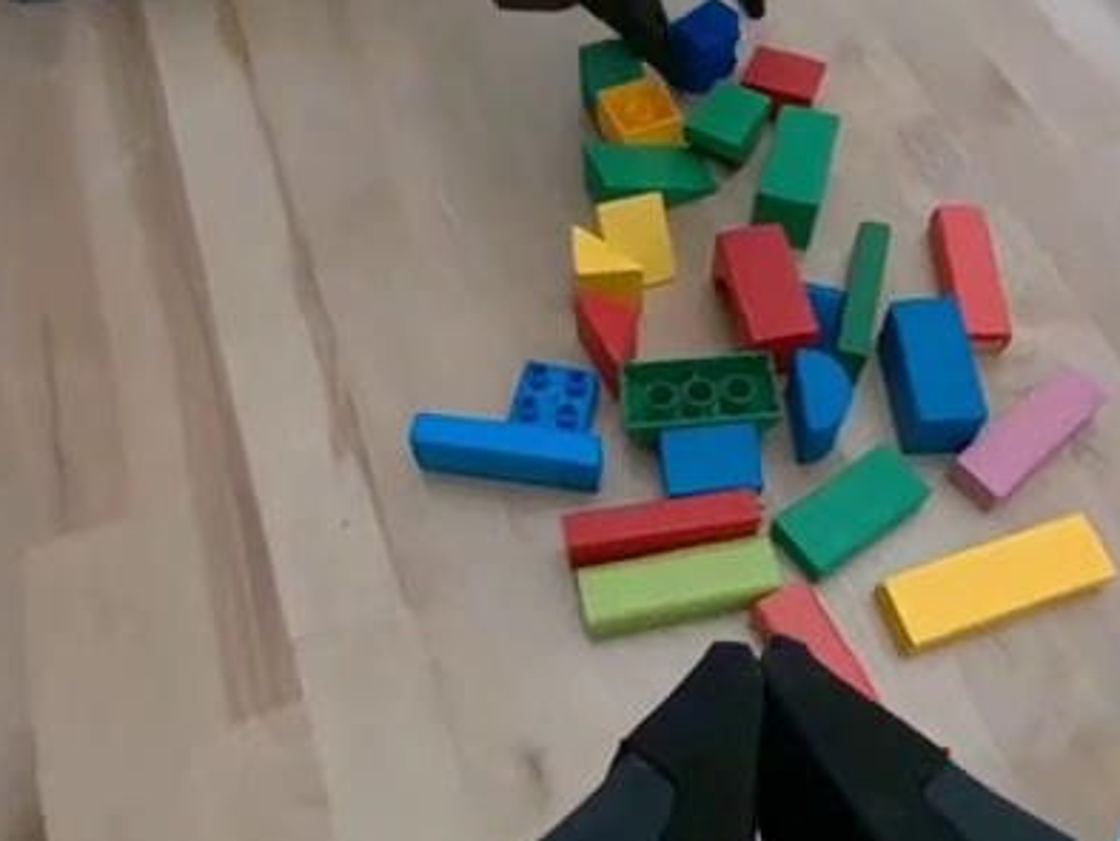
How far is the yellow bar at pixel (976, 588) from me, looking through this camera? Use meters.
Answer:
0.35 meters
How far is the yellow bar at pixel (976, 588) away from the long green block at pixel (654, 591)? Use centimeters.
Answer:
12 centimeters
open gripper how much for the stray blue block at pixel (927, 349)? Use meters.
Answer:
0.04 meters
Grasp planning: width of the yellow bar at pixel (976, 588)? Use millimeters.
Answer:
30 millimeters
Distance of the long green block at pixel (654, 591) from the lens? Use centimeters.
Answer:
35 centimeters
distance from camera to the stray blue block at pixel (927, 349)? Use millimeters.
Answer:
383 millimeters
